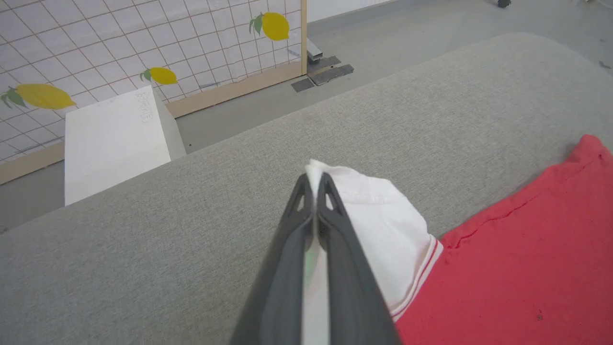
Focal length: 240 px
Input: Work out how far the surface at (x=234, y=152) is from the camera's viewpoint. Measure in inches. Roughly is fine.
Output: 10 inches
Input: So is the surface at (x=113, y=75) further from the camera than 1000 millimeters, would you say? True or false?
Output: false
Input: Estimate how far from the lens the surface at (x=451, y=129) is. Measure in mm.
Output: 271 millimeters
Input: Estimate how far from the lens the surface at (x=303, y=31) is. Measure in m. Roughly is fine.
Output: 0.72 meters
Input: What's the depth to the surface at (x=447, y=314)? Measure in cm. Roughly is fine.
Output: 17 centimeters
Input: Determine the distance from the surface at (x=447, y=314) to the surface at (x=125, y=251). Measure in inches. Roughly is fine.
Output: 11 inches
